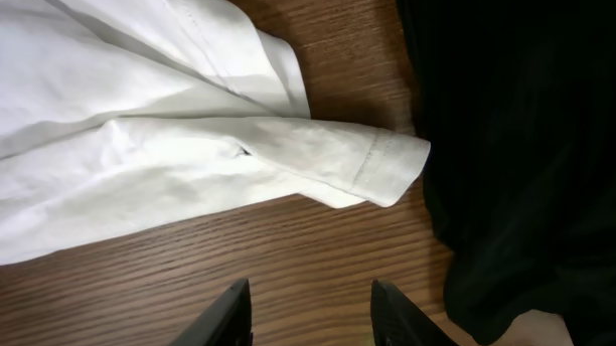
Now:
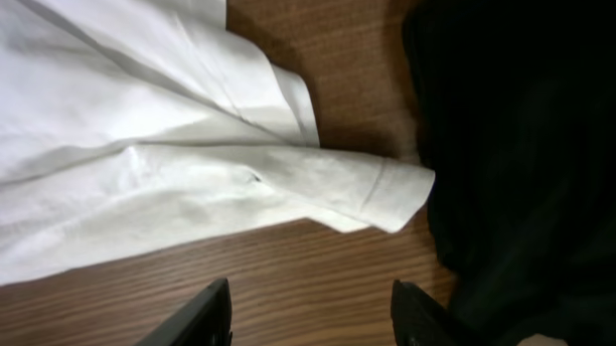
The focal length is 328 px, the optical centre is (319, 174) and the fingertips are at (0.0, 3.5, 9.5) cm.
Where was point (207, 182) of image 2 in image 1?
[193, 157]
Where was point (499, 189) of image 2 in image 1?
[497, 159]
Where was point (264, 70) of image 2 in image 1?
[249, 35]
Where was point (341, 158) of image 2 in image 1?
[332, 128]
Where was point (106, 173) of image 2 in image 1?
[87, 149]
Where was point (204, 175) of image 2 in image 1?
[190, 149]
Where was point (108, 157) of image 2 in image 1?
[88, 132]
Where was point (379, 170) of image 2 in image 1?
[372, 140]
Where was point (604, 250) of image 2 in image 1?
[603, 222]
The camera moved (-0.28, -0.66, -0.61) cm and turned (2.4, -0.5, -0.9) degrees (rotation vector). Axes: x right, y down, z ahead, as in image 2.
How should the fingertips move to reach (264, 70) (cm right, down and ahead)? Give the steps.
In image 1: (249, 35)
Lens distortion: small
Without the rotation = (249, 35) rotated by (-2.4, 0.5, 0.9) degrees = (255, 50)
Disparity in y = 50 - 70 = -20 px
Pixels from centre = 50 - 174 = -124 px
Depth = (focal length * move down - pixels from centre * move ahead) / disparity = (328 * (-0.66) - (-124) * (-0.61)) / (-20) = (-216.48 - 75.64) / (-20) = -292.12 / (-20) = 14.6 cm
Right of the camera = (x - centre x) * depth / focal length = (264 - 319) * 14.6 / 328 = -2.4 cm
Down from the camera = (y - centre y) * depth / focal length = (70 - 174) * 14.6 / 328 = -4.6 cm
From the fingertips = (right, down, depth) - fingertips = (-2.4, -4.6, 14.6) - (0.0, 3.5, 9.5) = (-2.4, -8.1, 5.1) cm
Between the fingers? no
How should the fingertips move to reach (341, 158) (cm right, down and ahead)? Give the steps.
In image 1: (332, 128)
Lens distortion: small
Without the rotation = (332, 128) rotated by (-2.4, 0.5, 0.9) degrees = (335, 142)
Disparity in y = 142 - 158 = -16 px
Pixels from centre = 142 - 174 = -32 px
Depth = (focal length * move down - pixels from centre * move ahead) / disparity = (328 * (-0.66) - (-32) * (-0.61)) / (-16) = (-216.48 - 19.52) / (-16) = -236 / (-16) = 14.8 cm
Right of the camera = (x - centre x) * depth / focal length = (341 - 319) * 14.8 / 328 = 1.0 cm
Down from the camera = (y - centre y) * depth / focal length = (158 - 174) * 14.8 / 328 = -0.7 cm
From the fingertips = (right, down, depth) - fingertips = (1.0, -0.7, 14.8) - (0.0, 3.5, 9.5) = (1.0, -4.2, 5.3) cm
Between the fingers? no
